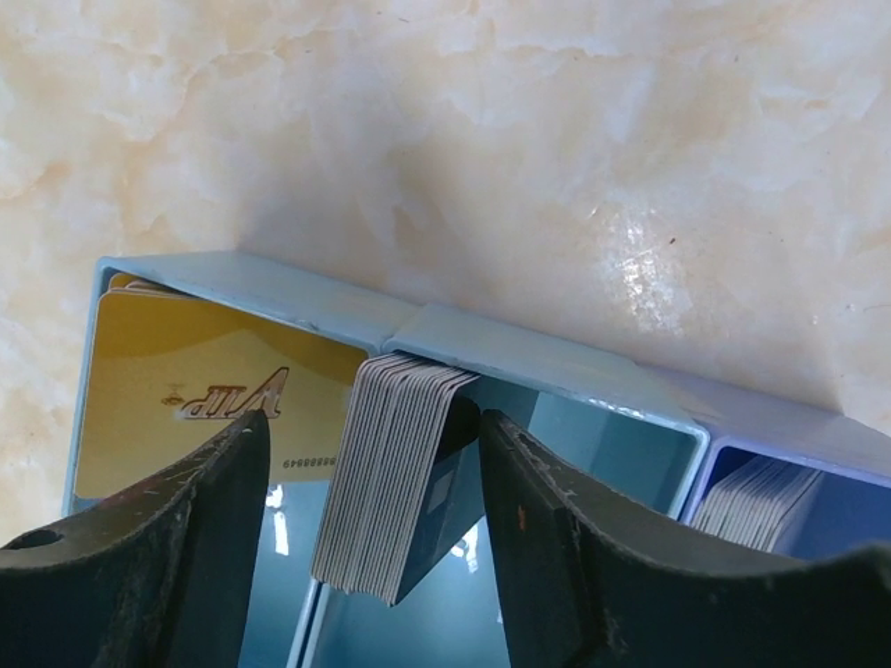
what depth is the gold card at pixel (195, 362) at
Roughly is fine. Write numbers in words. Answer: sixteen centimetres
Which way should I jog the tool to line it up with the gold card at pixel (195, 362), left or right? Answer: left
